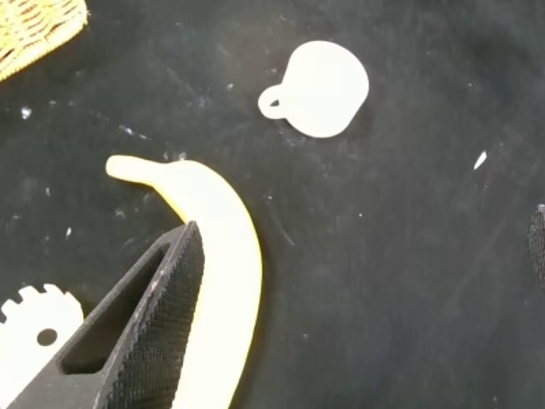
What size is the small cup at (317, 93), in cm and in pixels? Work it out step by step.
Physical size ≈ 6.4 cm
Edges: (293, 125), (349, 51)
Size in the image = √((349 - 293)² + (125 - 51)²) = 93 px
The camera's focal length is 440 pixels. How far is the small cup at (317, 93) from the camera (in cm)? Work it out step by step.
Distance = focal length · physical size / size in the image = 440 · 6.4 / 93 = 30.3 cm
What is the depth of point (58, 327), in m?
0.23
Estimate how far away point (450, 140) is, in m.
0.36
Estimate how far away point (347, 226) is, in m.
0.30
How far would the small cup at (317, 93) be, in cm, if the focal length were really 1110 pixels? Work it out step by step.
Distance = focal length · physical size / size in the image = 1110 · 6.4 / 93 = 76.4 cm
